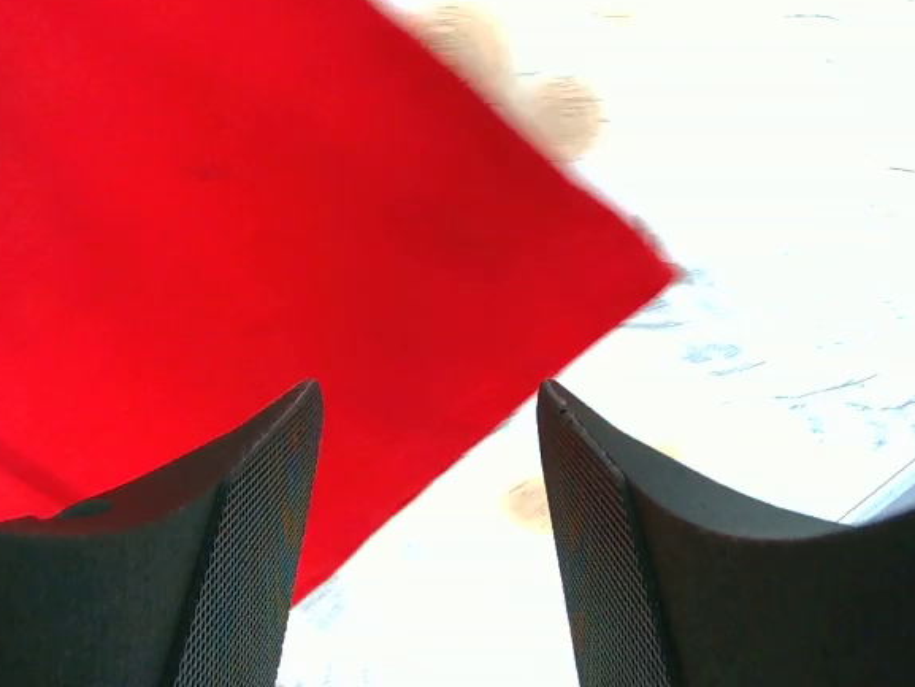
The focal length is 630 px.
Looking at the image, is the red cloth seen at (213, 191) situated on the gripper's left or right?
Left
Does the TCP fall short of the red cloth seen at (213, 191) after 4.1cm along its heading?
Yes
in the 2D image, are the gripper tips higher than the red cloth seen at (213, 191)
No
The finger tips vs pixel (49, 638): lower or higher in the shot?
Higher
